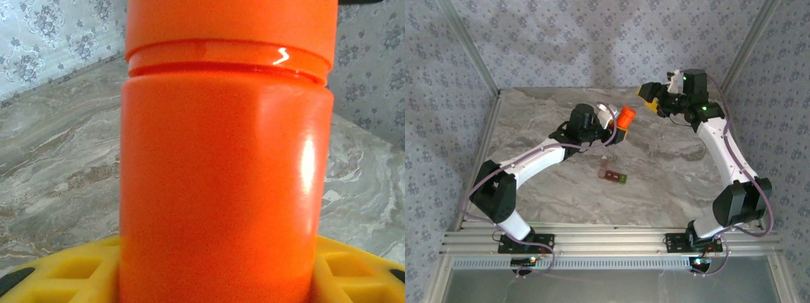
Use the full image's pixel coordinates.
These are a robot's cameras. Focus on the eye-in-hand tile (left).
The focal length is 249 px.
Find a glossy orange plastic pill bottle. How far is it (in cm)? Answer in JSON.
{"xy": [221, 177], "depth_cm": 4.8}
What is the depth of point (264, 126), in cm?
4.7
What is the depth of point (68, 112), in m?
0.416
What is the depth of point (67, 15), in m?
0.428
